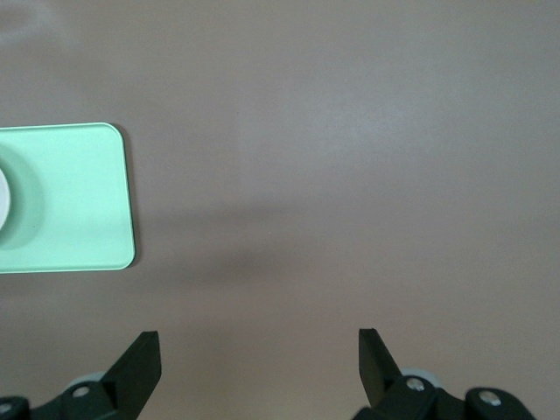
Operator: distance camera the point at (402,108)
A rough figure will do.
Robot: 57 centimetres
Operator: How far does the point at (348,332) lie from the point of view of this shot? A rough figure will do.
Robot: 63 centimetres
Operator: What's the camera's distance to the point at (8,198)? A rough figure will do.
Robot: 61 centimetres
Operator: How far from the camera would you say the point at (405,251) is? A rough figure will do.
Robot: 61 centimetres
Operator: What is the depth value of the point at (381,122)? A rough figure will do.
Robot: 57 centimetres
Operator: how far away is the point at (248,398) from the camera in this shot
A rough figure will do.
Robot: 67 centimetres
